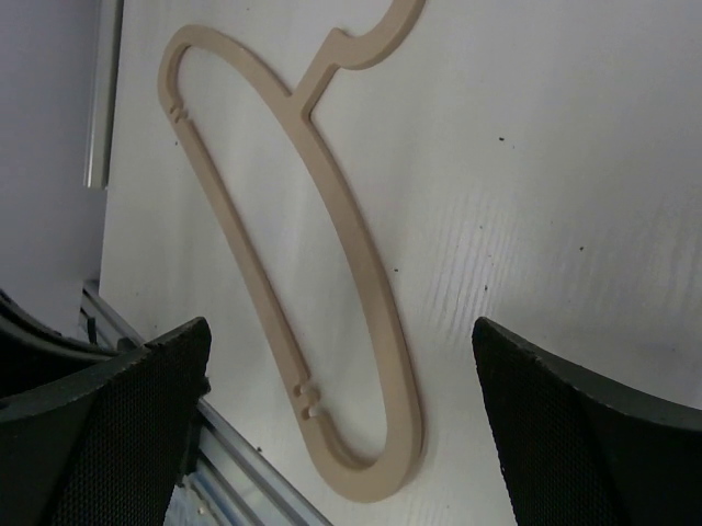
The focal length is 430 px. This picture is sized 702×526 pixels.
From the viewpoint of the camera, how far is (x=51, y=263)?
598 millimetres

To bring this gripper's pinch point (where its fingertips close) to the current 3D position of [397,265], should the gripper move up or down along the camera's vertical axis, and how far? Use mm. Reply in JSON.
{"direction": "up", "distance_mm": 21}

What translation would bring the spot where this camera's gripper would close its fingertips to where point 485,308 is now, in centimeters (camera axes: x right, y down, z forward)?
(6.0, -0.3, 3.0)

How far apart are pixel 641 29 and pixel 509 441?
0.457 ft

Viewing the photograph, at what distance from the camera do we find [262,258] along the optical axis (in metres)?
0.300

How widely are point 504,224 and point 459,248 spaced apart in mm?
23

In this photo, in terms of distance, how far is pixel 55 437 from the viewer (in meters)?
0.069

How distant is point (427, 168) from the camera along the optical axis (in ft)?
0.662

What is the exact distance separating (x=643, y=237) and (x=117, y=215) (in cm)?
56.1

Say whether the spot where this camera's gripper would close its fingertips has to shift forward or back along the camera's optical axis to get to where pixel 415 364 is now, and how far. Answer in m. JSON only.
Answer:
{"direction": "forward", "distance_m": 0.056}

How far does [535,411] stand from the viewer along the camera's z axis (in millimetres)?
100

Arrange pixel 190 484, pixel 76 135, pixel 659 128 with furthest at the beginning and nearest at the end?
1. pixel 76 135
2. pixel 190 484
3. pixel 659 128

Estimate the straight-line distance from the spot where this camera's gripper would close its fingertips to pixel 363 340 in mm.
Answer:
83

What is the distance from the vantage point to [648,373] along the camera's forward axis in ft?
0.452

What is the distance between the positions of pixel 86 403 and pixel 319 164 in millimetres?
197

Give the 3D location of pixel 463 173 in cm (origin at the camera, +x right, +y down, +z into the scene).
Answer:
(4.9, -4.1, 18.8)

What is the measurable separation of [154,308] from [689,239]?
1.444ft

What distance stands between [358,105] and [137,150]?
0.359 meters

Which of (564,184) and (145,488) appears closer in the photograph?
(145,488)

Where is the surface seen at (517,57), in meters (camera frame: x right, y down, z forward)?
(0.067, -0.084, 0.171)

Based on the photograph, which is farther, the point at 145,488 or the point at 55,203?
the point at 55,203

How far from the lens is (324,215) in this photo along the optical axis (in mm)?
254

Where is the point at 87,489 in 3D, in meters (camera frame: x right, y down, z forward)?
(-0.048, 0.041, 0.078)

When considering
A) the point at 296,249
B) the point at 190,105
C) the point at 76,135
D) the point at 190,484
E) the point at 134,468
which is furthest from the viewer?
the point at 76,135

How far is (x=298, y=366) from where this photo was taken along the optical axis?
264mm

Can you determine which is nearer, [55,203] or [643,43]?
[643,43]

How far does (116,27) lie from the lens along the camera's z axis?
21.20 inches
